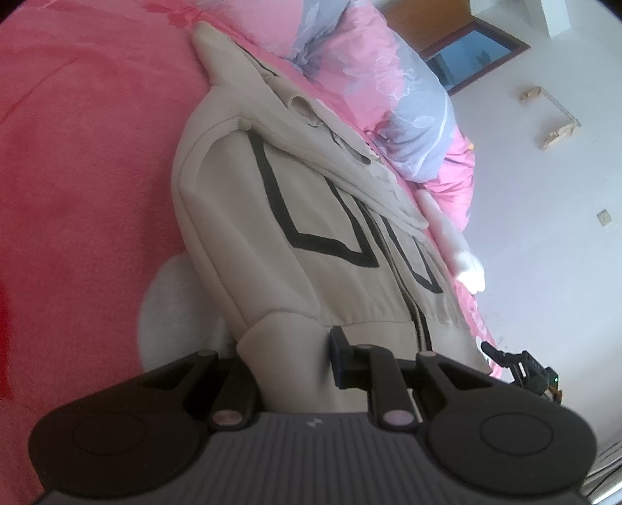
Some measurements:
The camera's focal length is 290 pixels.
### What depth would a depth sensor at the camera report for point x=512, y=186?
Seen from the camera, point x=512, y=186 lies at a depth of 56.4 in.

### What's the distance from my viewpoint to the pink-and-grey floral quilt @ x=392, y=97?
Looking through the camera, the pink-and-grey floral quilt @ x=392, y=97 is about 22.1 in away.

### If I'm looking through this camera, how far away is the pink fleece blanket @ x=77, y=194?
The range from the camera to the pink fleece blanket @ x=77, y=194 is 3.5 in.

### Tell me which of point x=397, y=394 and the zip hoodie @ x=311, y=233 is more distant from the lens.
Of point x=397, y=394 and the zip hoodie @ x=311, y=233, the one farther from the camera is the zip hoodie @ x=311, y=233.

